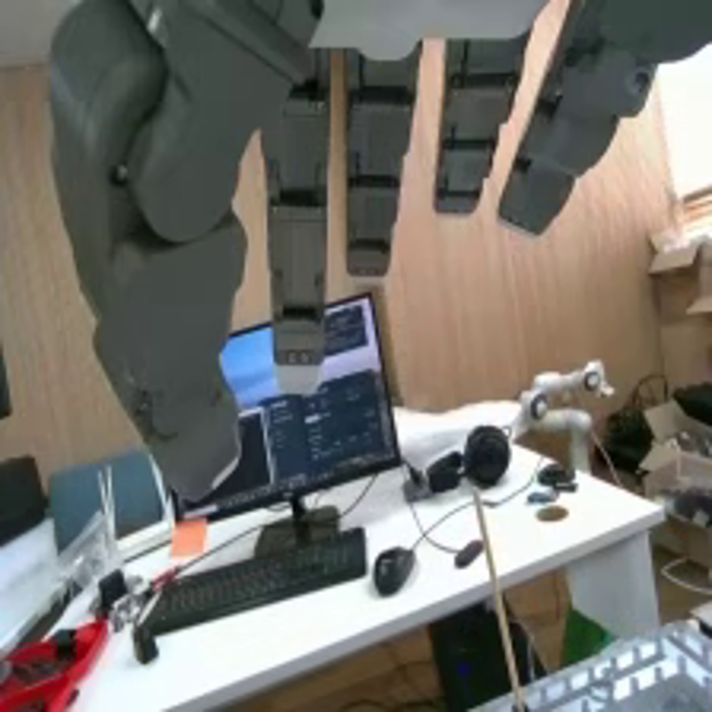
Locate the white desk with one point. column 341, row 646
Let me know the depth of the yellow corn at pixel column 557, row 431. Not in frame.
